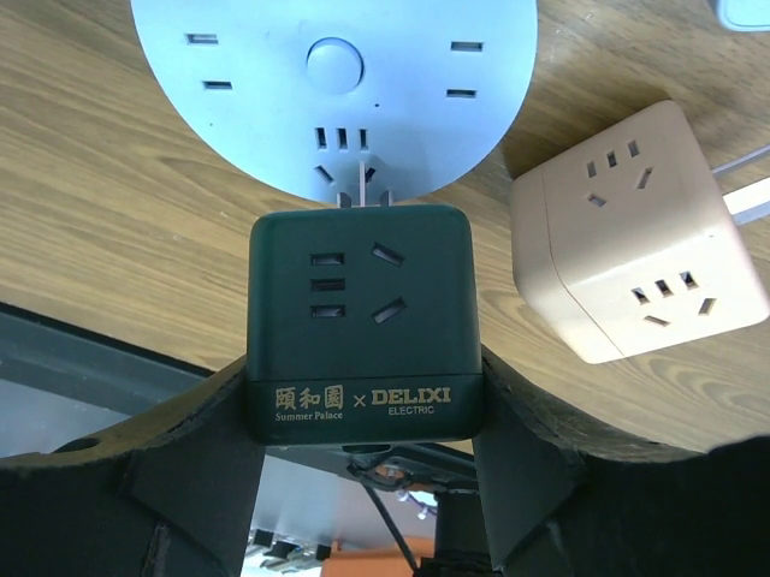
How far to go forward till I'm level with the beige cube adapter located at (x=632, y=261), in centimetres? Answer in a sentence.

Measured along the approach axis, the fingertips are short of the beige cube adapter located at (x=632, y=261) by 0.7 cm.

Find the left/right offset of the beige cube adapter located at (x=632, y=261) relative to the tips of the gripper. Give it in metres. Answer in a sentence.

Centering the tool tip on the beige cube adapter located at (x=632, y=261) calls for a sideways translation of 0.071 m to the right.

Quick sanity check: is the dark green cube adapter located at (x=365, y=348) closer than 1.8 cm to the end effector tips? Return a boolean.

False

